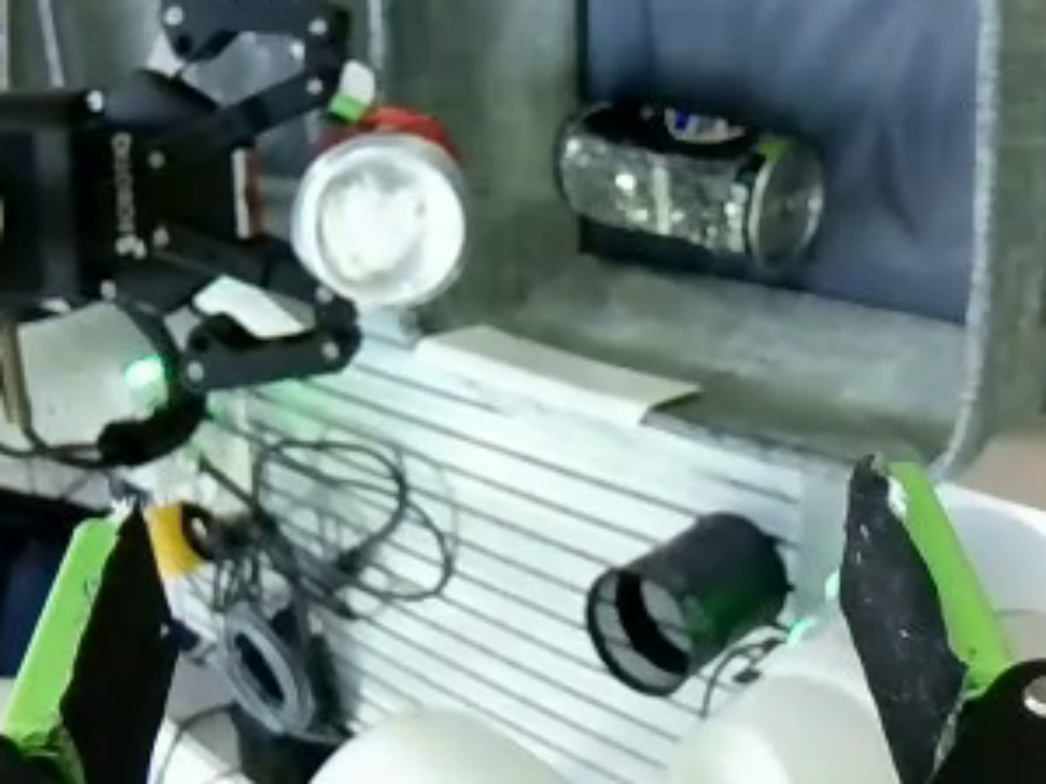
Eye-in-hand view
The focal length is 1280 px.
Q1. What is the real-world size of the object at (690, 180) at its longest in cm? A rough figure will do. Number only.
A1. 12

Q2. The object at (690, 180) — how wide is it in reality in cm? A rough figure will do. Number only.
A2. 6

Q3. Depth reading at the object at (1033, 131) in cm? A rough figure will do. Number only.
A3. 37

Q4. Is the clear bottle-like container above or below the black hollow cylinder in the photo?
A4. Above

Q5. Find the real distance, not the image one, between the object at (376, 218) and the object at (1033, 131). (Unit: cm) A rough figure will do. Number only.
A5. 21

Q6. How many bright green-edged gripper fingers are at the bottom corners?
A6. Two

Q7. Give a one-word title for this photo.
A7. Robotics

